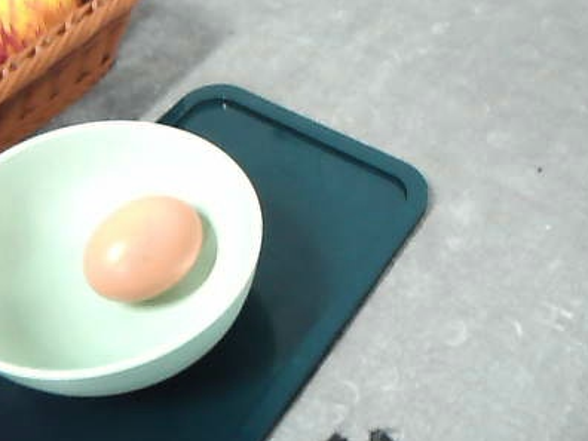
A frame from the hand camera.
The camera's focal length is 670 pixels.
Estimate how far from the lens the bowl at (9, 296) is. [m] 0.304 m
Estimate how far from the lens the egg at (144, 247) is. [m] 0.301 m
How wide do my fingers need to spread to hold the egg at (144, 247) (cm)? 5.7 cm
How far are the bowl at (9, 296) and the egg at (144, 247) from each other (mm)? 65 mm
